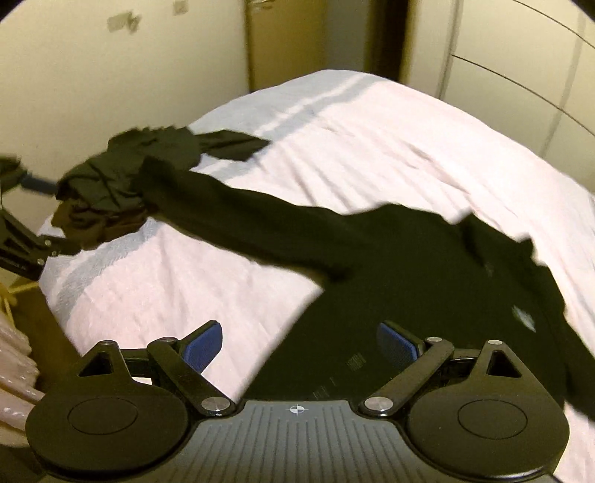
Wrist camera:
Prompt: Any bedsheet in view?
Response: yep

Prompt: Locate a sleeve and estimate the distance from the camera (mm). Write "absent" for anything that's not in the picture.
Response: <238, 212>, 476 mm

